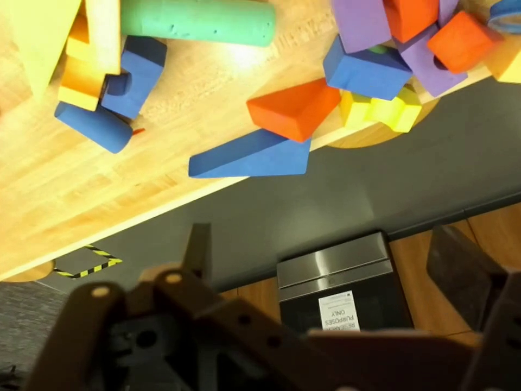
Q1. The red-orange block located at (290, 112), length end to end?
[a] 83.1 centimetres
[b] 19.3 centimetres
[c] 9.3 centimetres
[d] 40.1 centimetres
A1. c

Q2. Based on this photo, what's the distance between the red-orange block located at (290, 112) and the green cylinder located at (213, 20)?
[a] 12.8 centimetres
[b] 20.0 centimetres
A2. a

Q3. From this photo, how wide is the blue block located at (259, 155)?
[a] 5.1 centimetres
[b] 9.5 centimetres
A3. a

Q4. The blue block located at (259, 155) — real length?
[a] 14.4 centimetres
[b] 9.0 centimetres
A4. a

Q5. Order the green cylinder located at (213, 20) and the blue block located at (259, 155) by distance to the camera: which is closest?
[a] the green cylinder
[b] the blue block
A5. a

